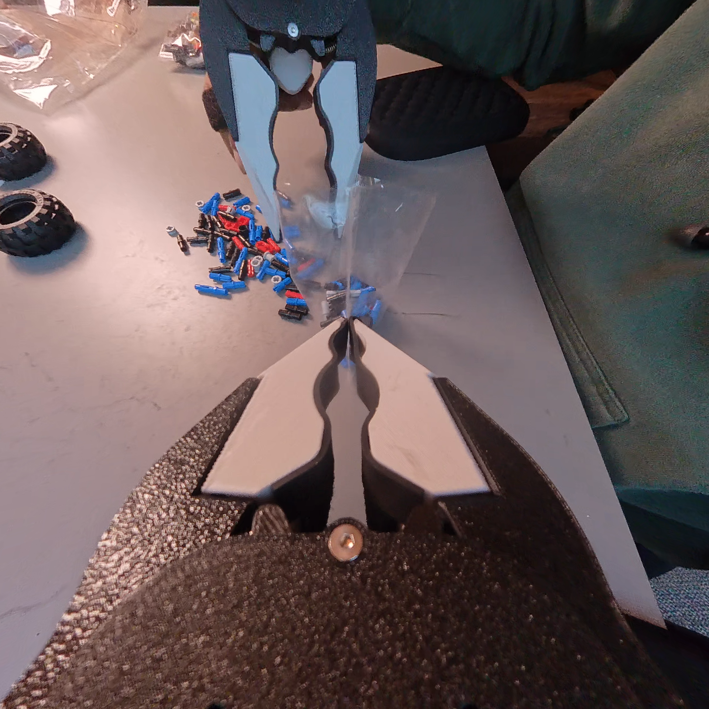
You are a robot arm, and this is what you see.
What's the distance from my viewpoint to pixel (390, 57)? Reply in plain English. Relative to the camera, pixel (390, 57) sits at a depth of 38.7cm.
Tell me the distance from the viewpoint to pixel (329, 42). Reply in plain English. The distance from the camera to pixel (329, 42) comes out to 17.9cm.
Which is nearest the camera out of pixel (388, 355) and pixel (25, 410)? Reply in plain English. Between pixel (388, 355) and pixel (25, 410), the one closer to the camera is pixel (388, 355).
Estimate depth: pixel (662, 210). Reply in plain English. The distance between the lens and pixel (662, 210) is 16.7cm.
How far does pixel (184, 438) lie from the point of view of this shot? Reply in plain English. Pixel (184, 438) sits 7.8cm from the camera.
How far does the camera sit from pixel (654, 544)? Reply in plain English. Seen from the camera, pixel (654, 544) lies at a depth of 19.6cm.
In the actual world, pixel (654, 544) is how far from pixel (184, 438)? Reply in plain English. Straight-line distance, pixel (654, 544) to pixel (184, 438): 28.9cm.
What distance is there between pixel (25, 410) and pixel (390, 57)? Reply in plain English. distance from pixel (25, 410) to pixel (390, 57) is roughly 52.9cm
